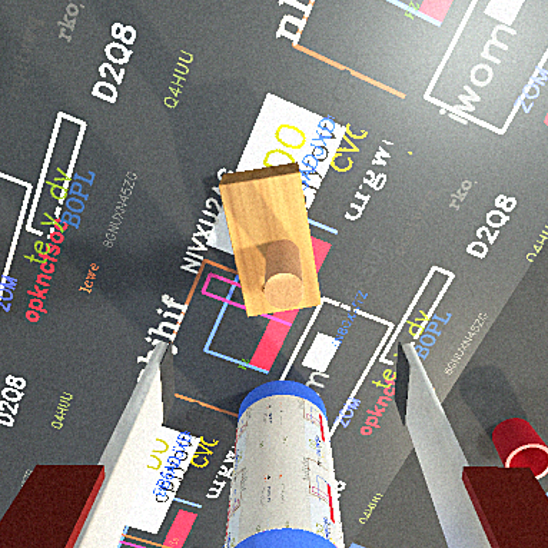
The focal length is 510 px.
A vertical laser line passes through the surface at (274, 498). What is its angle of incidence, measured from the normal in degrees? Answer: 90
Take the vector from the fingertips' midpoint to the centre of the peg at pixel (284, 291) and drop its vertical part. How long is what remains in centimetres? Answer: 0.5
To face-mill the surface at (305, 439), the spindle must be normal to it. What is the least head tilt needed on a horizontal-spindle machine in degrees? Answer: 0
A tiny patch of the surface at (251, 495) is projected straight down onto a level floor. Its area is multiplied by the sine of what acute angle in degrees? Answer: 0
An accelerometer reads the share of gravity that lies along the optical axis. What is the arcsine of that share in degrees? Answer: 65
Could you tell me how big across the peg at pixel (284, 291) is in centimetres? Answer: 1.9
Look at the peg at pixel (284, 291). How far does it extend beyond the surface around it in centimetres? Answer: 4.4
